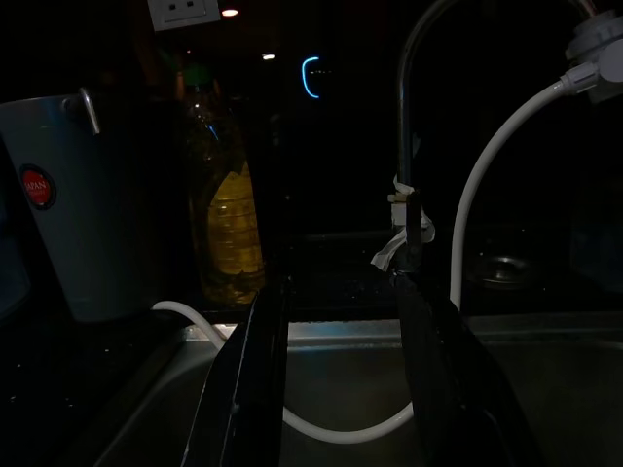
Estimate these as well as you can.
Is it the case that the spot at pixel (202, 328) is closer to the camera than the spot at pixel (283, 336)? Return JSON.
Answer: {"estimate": false}
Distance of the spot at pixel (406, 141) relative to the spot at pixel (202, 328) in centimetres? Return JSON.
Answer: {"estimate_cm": 29.7}
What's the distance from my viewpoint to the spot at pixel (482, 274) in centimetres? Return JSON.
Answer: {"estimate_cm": 44.8}
